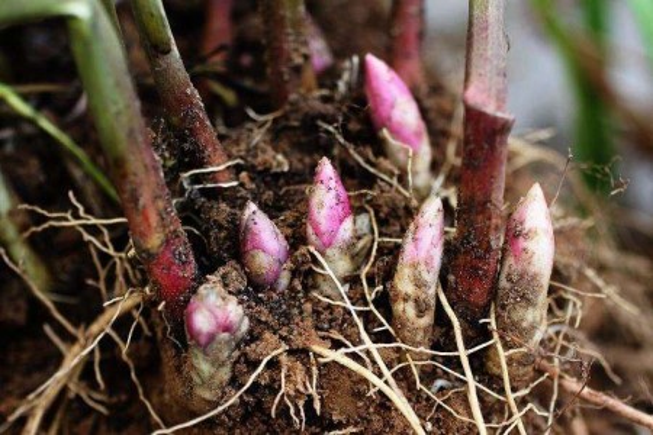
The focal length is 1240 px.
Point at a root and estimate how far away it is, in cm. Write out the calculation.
Location: (363, 161)
Edges: (318, 121), (409, 197)
Apparent size = √((409 − 318)² + (197 − 121)²) = 119 px
Actual size ≈ 4.6 cm
Distance from the camera = focal length × actual size ÷ apparent size = 1240 × 4.6 ÷ 119 = 47.9 cm
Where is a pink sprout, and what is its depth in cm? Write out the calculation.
Location: (328, 210)
Edges: (325, 157), (330, 247)
Apparent size = √((330 − 325)² + (247 − 157)²) = 90 px
Actual size ≈ 3.1 cm
Distance from the camera = focal length × actual size ÷ apparent size = 1240 × 3.1 ÷ 90 = 42.7 cm
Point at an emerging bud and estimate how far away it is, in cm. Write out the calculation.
Location: (524, 284)
Edges: (514, 384), (536, 183)
Apparent size = √((536 − 514)² + (384 − 183)²) = 202 px
Actual size ≈ 6.9 cm
Distance from the camera = focal length × actual size ÷ apparent size = 1240 × 6.9 ÷ 202 = 42.4 cm
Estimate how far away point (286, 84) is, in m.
0.50
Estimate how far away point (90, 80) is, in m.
0.35
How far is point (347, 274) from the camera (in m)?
0.44
